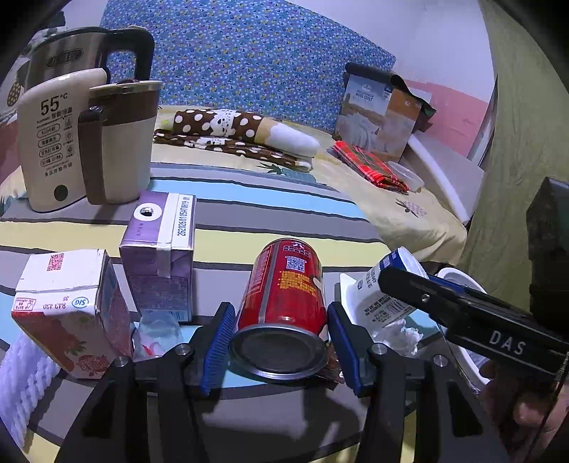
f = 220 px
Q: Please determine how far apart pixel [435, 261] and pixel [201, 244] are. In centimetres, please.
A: They're about 95.6 centimetres apart.
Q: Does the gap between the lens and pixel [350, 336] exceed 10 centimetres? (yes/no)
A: no
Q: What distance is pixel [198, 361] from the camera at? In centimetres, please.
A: I'd estimate 7.1 centimetres.
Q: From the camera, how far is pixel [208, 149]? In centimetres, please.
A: It's roughly 56.7 centimetres from the lens.
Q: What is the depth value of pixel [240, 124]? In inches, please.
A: Approximately 21.8 inches.
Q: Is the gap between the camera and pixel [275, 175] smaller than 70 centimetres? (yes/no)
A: yes
